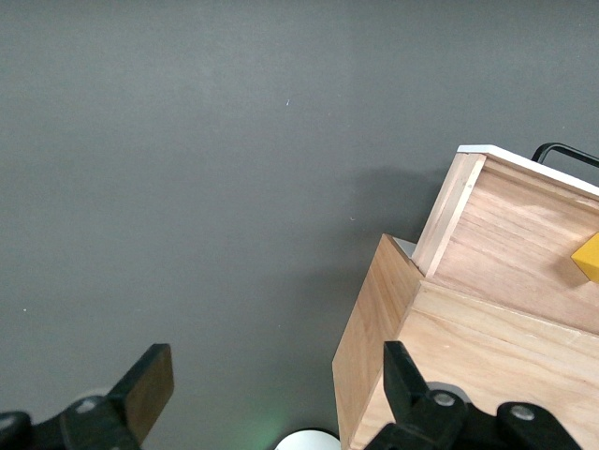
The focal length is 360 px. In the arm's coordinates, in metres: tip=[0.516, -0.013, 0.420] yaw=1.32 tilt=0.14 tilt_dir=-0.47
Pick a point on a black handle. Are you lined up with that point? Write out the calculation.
Black handle: pixel (564, 149)
Going straight down, the gripper lands at: (304, 207)
Error right in the image: about 0.301 m
Error up in the image: about 0.087 m
Image right, in the arm's axes = (cos(yaw), sin(yaw)) = (cos(1.32), sin(1.32)) = (0.248, 0.969)
Image up, in the arm's axes = (-sin(yaw), cos(yaw)) = (-0.969, 0.248)
Move = error right * image right + error up * image up = 0.301 * (0.248, 0.969) + 0.087 * (-0.969, 0.248) = (-0.010, 0.313) m
New position = tip + move = (0.516, -0.013) + (-0.010, 0.313) = (0.506, 0.300) m
Distance to move = sqrt((-0.010)^2 + 0.313^2) = 0.313 m
Lined up (within 0.02 m)? 0.313 >= 0.02, so no
